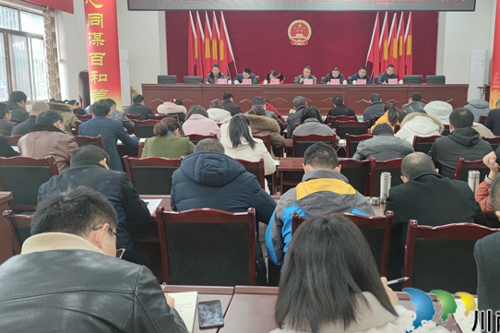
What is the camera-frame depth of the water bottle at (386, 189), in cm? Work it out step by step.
Edge pixels: (385, 171), (384, 203)
Physical size across the line of sight: about 20.3 cm
Size in the image = sqrt((385 - 384)^2 + (203 - 171)^2) = 32 px
Focal length: about 410 px
Distance from the camera = focal length * physical size / size in the image = 410 * 20.3 / 32 = 260.1 cm
